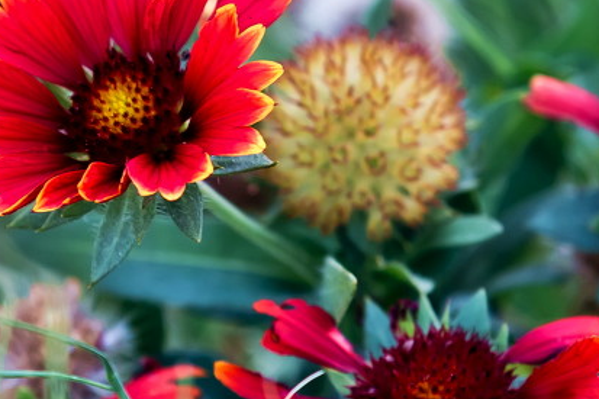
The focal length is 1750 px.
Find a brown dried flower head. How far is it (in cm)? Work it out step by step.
Pixel: (364, 131)
Edge pixels: (295, 215), (431, 51)
Apparent span = √((431 - 295)² + (215 - 51)²) = 213 px
Physical span ≈ 3.0 cm
Distance from the camera = focal length · physical span / apparent span = 1750 · 3.0 / 213 = 24.6 cm
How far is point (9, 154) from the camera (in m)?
0.220
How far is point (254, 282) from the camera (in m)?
0.260
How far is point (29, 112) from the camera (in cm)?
22.5
